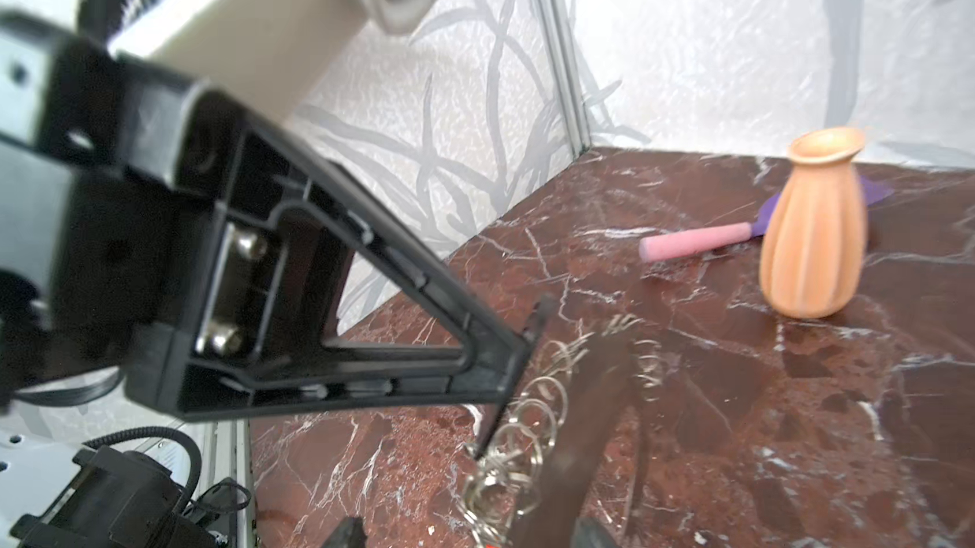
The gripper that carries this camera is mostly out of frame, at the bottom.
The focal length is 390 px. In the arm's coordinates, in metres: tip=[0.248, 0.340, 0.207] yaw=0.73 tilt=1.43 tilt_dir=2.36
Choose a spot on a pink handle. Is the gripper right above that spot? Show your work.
Pink handle: at (695, 242)
Where the gripper would land: below the image
Offset right in the image ≈ 0.194 m
Offset up in the image ≈ 0.314 m
Image right, in the arm's axes = (cos(yaw), sin(yaw)) = (cos(0.73), sin(0.73)) = (0.745, 0.667)
Image up, in the arm's axes = (-sin(yaw), cos(yaw)) = (-0.667, 0.745)
Move = offset right * image right + offset up * image up = 0.194 * (0.745, 0.667) + 0.314 * (-0.667, 0.745) = (-0.065, 0.363) m
Target = tip + move = (0.248, 0.340) + (-0.065, 0.363) = (0.183, 0.703) m
Distance to move = sqrt((-0.065)^2 + 0.363^2) = 0.369 m
Lined up (within 0.02 m)? 0.369 >= 0.02, so no
